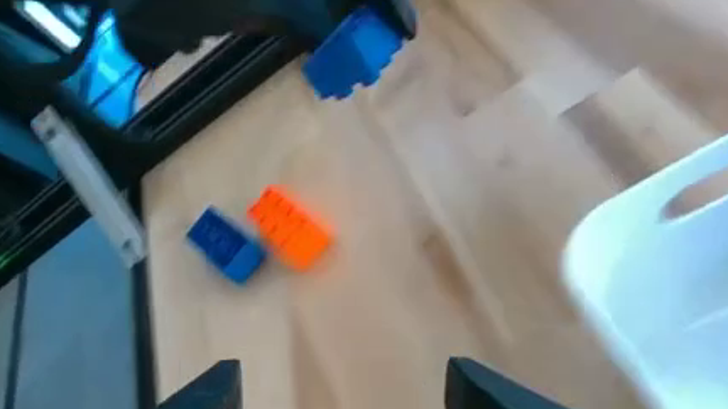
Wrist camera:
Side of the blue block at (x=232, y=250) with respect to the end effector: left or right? left
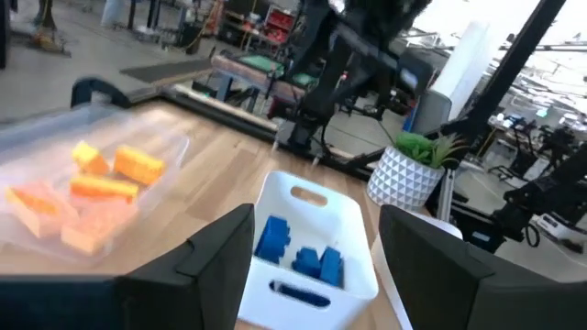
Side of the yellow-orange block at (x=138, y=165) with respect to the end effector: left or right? left
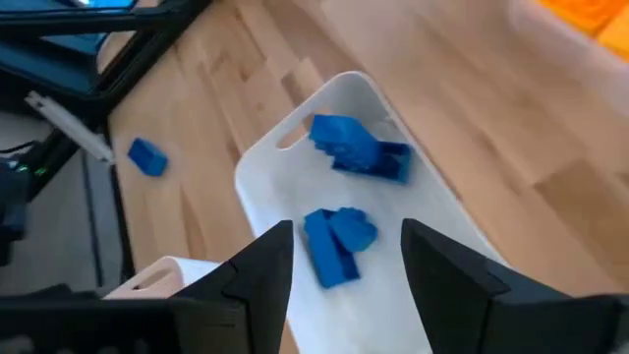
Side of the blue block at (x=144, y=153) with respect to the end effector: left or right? left
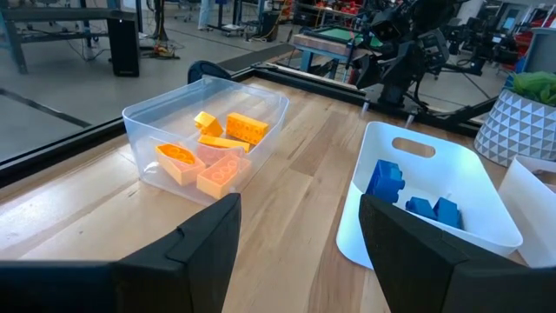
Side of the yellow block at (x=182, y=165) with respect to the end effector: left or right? left
